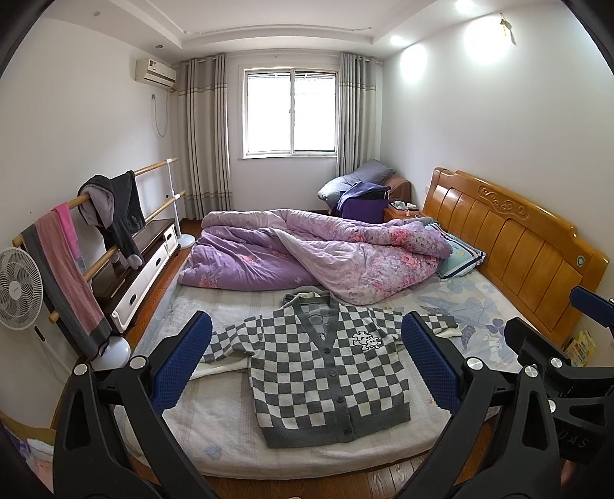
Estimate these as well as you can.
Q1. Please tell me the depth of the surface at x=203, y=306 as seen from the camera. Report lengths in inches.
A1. 41.5 in

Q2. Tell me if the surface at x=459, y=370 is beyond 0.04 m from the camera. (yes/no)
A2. Yes

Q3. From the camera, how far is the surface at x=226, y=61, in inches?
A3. 94.2 in

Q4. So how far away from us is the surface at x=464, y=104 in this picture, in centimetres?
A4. 138.3 cm

